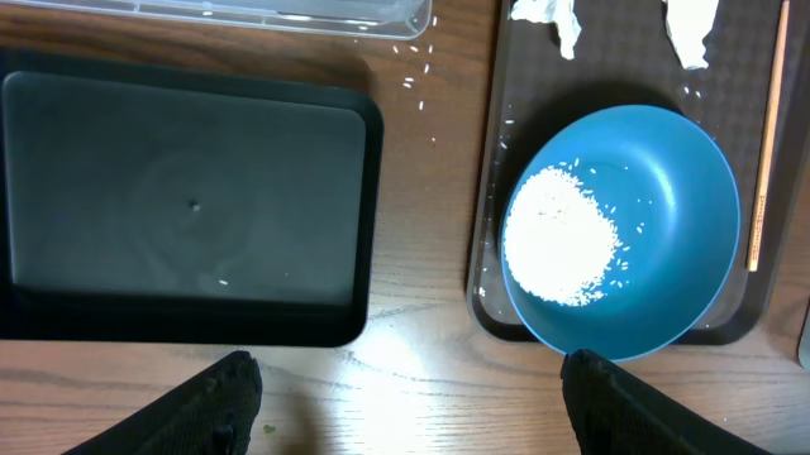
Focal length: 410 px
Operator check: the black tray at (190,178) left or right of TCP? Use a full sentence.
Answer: The side of the gripper that the black tray at (190,178) is on is the left.
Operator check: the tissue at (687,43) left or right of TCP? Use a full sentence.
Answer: The side of the gripper that the tissue at (687,43) is on is the right.
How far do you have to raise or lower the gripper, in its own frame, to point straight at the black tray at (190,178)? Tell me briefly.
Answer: You'd move 0.027 m down.
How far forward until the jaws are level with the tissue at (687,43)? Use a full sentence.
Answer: Looking down the gripper's axis, the fingertips are behind the tissue at (687,43) by 0.300 m.
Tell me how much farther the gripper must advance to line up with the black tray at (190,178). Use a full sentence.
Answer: In the gripper's forward direction, the gap from the tips to the black tray at (190,178) measures 0.214 m.
